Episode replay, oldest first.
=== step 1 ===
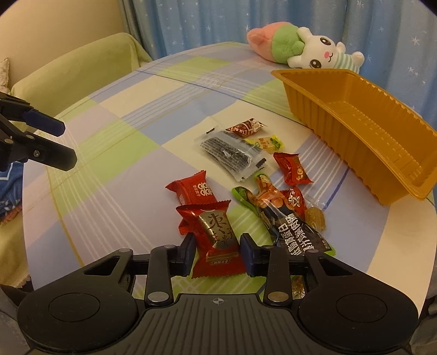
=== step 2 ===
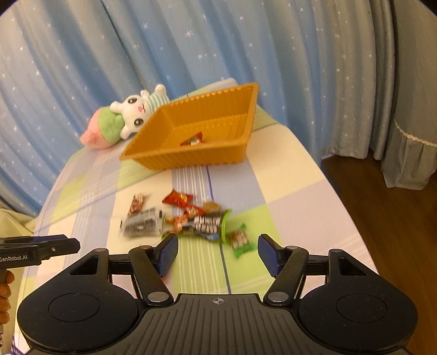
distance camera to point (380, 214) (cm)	87.9
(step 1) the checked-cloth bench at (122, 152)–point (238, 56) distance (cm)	49.6
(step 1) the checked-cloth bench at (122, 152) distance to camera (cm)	27.6
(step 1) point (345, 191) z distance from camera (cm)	20.7
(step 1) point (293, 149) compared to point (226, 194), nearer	point (226, 194)
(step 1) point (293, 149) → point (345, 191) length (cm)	8.8
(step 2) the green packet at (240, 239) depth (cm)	24.5
